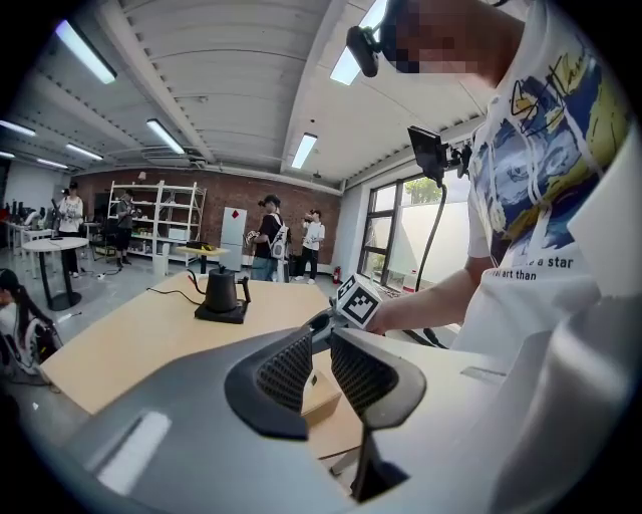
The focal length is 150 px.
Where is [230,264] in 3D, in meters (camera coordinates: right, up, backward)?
(-2.142, -0.218, -3.266)

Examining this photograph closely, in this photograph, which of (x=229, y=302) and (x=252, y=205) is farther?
(x=252, y=205)

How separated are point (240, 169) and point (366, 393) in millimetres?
4344

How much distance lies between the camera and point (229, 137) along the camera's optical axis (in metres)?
2.24

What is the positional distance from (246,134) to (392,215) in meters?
3.25

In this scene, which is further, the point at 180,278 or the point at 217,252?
the point at 217,252

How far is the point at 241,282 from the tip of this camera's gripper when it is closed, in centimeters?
59.2

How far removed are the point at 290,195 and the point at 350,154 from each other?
2.00 metres

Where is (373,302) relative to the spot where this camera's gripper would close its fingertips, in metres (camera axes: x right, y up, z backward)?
(0.088, -0.033, -0.152)

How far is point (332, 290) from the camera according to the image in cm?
342.1

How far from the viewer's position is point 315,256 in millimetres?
3600

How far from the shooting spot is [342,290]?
11.63 inches

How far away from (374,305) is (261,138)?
11.075 feet

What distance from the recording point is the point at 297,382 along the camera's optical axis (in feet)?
0.26

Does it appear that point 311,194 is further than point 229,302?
Yes

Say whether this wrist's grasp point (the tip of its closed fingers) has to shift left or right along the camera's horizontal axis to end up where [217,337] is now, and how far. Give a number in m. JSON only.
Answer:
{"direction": "left", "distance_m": 0.359}

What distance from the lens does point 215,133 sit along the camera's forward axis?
6.786ft

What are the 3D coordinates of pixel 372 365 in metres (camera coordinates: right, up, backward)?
(0.027, -0.059, -0.068)

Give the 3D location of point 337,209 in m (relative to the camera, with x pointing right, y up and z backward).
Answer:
(0.507, 1.400, -4.465)

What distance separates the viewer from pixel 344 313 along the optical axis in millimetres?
254

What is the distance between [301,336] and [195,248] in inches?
94.03

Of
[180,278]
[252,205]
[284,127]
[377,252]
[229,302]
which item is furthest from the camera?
[252,205]

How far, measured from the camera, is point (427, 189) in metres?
2.16

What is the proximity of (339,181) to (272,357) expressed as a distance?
4.69 meters

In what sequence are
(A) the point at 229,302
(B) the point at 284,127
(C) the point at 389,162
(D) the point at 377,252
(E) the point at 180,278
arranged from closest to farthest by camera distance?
1. (A) the point at 229,302
2. (E) the point at 180,278
3. (B) the point at 284,127
4. (C) the point at 389,162
5. (D) the point at 377,252

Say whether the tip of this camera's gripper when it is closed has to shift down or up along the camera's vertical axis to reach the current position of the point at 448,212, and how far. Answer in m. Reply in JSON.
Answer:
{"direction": "up", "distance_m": 0.694}

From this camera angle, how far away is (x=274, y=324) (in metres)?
0.58
